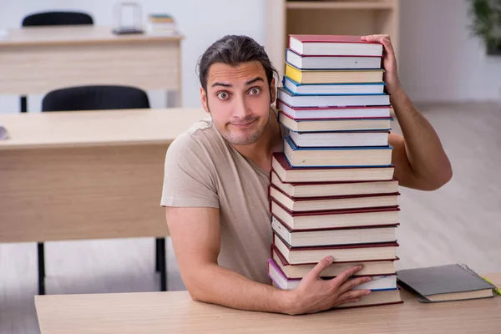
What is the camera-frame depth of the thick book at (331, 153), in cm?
274.2
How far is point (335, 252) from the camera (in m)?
2.77
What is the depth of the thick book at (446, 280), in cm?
287.2
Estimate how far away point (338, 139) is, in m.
2.74
